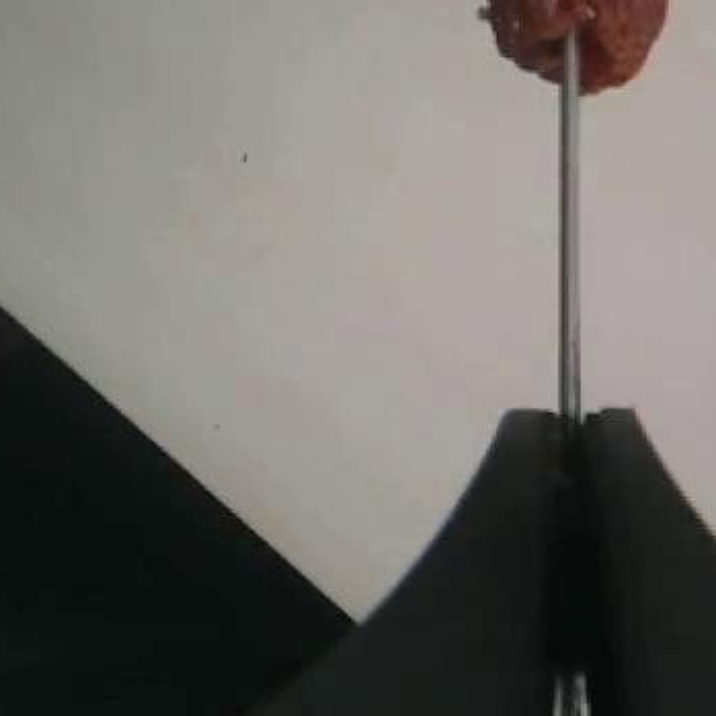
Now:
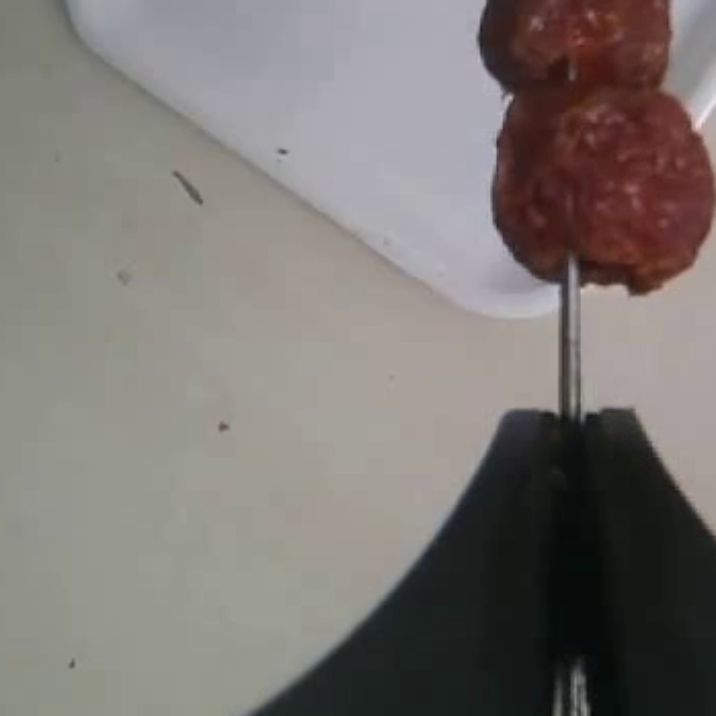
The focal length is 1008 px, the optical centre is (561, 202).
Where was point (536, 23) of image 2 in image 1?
moved
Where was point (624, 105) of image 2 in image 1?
moved
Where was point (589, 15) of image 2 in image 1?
moved
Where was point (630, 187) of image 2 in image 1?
moved
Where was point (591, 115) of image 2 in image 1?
moved
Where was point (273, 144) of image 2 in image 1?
out of view
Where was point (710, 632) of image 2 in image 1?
on the gripper
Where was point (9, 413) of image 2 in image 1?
out of view
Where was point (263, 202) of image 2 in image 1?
out of view
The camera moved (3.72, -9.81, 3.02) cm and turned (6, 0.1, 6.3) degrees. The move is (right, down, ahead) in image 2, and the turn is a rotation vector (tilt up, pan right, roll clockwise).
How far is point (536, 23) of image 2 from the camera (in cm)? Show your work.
Match in image 1: it moved, so can't triangulate
Depth ≈ 11.0 cm
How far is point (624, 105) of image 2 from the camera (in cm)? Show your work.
Match in image 1: it moved, so can't triangulate
Depth ≈ 10.9 cm
